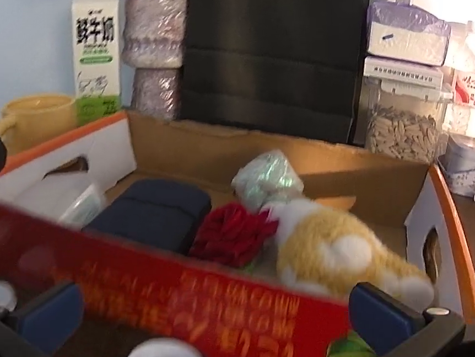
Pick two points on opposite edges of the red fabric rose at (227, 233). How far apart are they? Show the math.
Actual size ≈ 4.1 cm
Edge pixels: (200, 226), (263, 244)
Size in pixels = √((263 - 200)² + (244 - 226)²) = 66 px
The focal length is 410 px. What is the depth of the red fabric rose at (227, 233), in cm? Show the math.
Distance from the camera = focal length · actual size / size in pixels = 410 · 4.1 / 66 = 25.5 cm
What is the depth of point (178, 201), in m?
0.321
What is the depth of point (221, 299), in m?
0.195
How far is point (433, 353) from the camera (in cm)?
6.8
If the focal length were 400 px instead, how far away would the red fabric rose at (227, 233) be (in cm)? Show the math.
Distance from the camera = focal length · actual size / size in pixels = 400 · 4.1 / 66 = 24.8 cm
